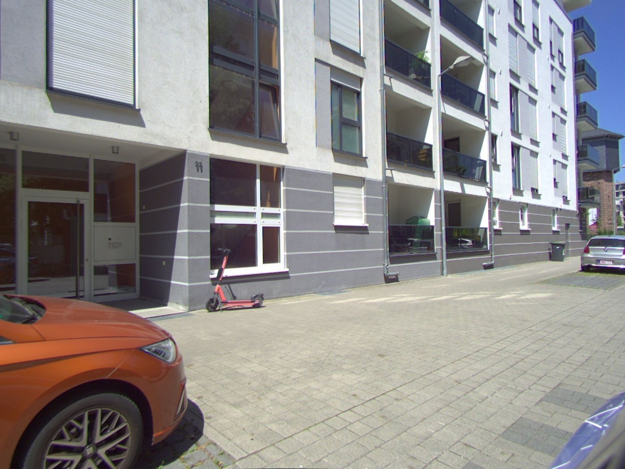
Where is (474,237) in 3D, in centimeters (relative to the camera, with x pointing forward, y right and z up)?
(1612, 647, -10)

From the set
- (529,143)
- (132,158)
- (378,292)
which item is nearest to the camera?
(132,158)

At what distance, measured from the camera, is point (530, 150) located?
835 inches

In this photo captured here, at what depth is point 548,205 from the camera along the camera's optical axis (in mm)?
22987

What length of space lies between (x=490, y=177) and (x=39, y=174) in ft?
55.6

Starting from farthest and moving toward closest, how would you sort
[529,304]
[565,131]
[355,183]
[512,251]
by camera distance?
[565,131]
[512,251]
[355,183]
[529,304]

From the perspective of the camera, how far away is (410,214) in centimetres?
1488

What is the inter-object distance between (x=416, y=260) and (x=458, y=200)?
6738 mm

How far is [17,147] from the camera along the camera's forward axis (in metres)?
7.46

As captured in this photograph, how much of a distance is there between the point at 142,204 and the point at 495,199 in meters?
15.2

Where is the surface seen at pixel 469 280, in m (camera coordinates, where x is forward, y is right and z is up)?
(12.72, 4.96, -1.39)

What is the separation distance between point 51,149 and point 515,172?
1991 cm

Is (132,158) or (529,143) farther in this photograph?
(529,143)

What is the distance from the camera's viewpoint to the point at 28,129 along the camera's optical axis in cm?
587

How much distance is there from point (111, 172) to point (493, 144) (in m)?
16.2

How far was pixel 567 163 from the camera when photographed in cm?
2629

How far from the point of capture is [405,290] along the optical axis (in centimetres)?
1026

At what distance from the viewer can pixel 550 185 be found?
23.3 meters

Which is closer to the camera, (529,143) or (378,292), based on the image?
(378,292)

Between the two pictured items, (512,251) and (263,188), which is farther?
(512,251)

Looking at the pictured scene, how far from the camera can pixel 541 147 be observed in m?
22.3

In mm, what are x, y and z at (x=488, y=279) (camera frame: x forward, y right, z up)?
(12962, 5636, -1382)

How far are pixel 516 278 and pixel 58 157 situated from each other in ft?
45.3
